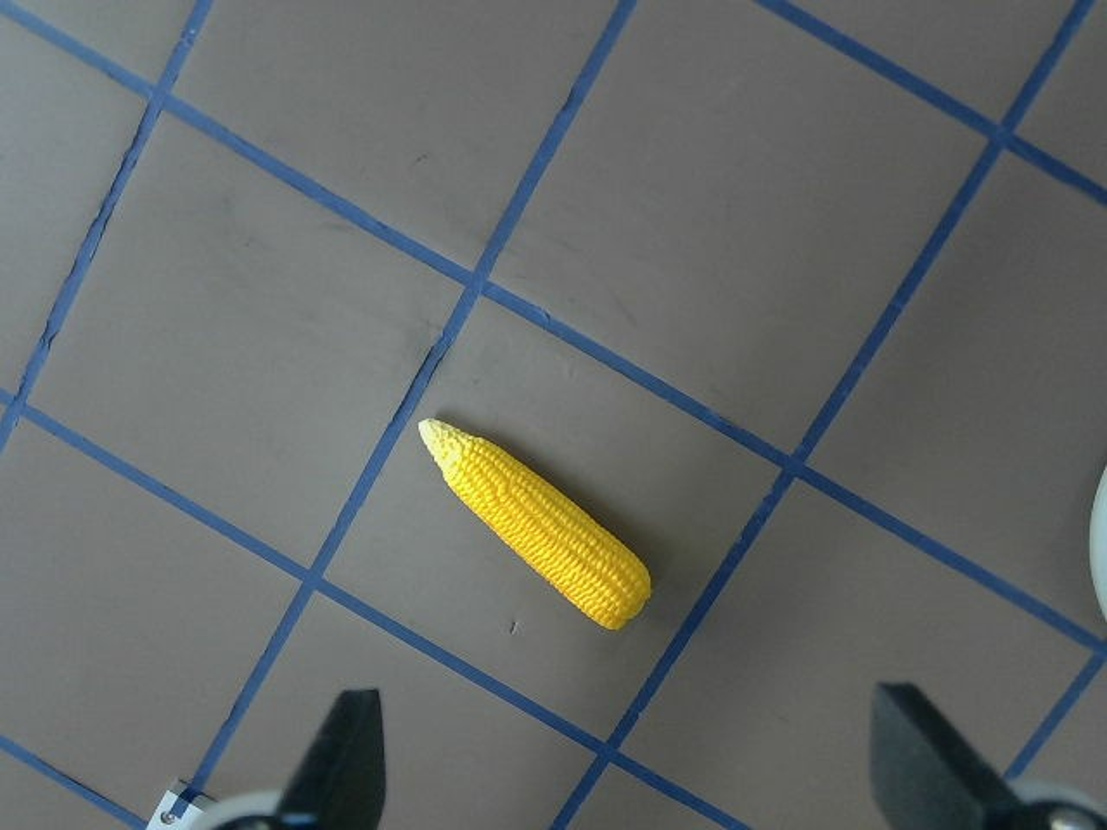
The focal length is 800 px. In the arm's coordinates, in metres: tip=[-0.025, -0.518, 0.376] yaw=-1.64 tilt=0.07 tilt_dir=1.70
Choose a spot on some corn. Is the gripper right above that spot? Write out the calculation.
Corn: pixel (537, 529)
Spot straight below the gripper: (618, 436)
Error right in the image ~ -0.051 m
Error up in the image ~ -0.052 m
Image right, in the arm's axes = (cos(yaw), sin(yaw)) = (cos(-1.64), sin(-1.64)) = (-0.069, -0.998)
Image up, in the arm's axes = (-sin(yaw), cos(yaw)) = (0.998, -0.069)
Move = error right * image right + error up * image up = -0.051 * (-0.069, -0.998) + (-0.052) * (0.998, -0.069) = (-0.048, 0.054) m
Target = tip + move = (-0.025, -0.518) + (-0.048, 0.054) = (-0.073, -0.464) m
Length of the move = sqrt((-0.048)**2 + 0.054**2) = 0.072 m
Lined up (within 0.02 m)? 0.072 >= 0.02, so no
